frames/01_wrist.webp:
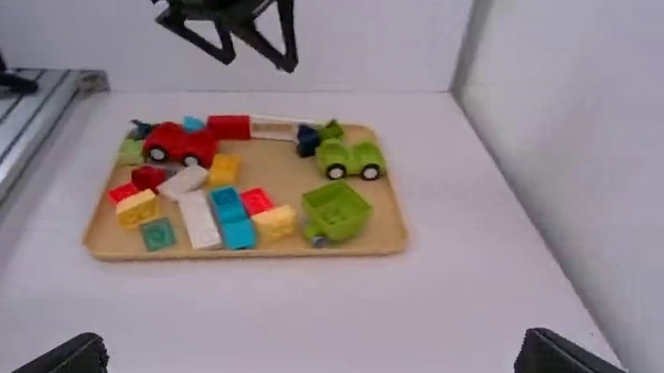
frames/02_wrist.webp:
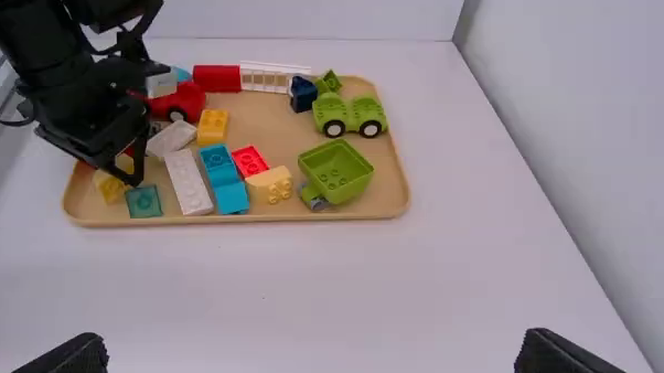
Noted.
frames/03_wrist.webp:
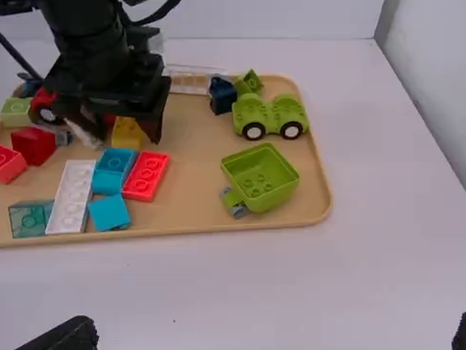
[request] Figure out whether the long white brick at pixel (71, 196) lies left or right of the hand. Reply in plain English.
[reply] I'd say left.
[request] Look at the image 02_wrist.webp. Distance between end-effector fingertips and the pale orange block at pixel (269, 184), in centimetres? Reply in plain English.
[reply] I estimate 37.0 cm.
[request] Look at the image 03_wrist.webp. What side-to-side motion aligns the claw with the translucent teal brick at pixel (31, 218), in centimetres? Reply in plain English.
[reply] Best guess: 24.2 cm to the left.
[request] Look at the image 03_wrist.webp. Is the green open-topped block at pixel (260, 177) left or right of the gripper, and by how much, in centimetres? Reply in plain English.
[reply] Should be 1.9 cm to the left.
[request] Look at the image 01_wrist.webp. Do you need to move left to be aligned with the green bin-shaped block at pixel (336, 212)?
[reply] nope
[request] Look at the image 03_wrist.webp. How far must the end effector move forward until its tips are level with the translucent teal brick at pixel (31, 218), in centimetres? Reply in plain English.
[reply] Approximately 25.0 cm.
